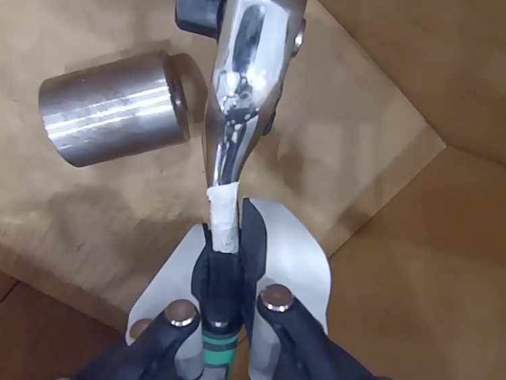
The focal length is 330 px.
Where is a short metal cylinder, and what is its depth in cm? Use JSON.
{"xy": [120, 108], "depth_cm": 12.9}
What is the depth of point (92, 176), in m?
0.175
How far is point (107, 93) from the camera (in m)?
0.128
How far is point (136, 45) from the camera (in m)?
0.150
